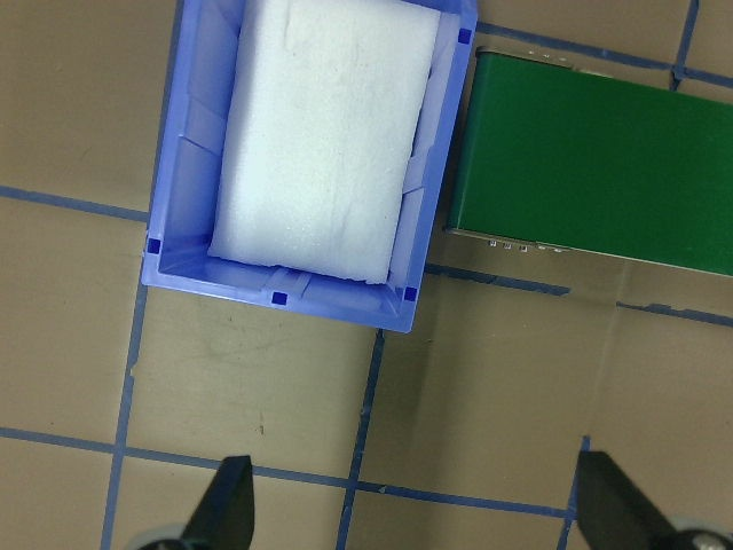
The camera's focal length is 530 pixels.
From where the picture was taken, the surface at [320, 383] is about 21.4 in away.
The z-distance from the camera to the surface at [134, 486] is 21.4 in.
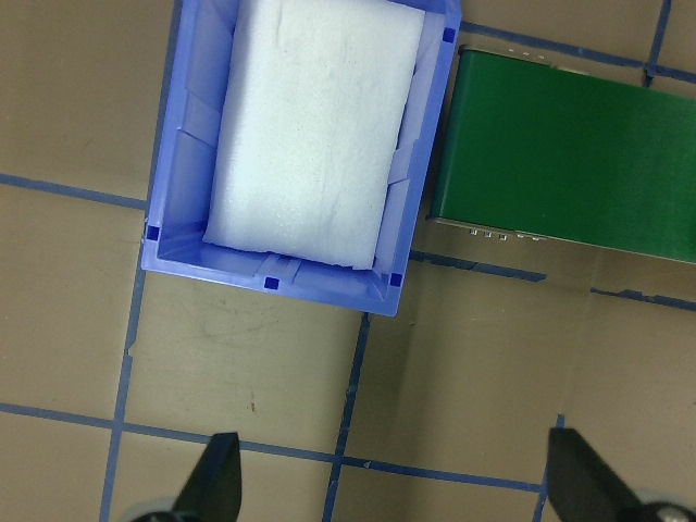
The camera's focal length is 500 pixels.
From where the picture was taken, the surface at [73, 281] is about 20.4 in away.
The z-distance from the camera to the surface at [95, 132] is 19.8 in.
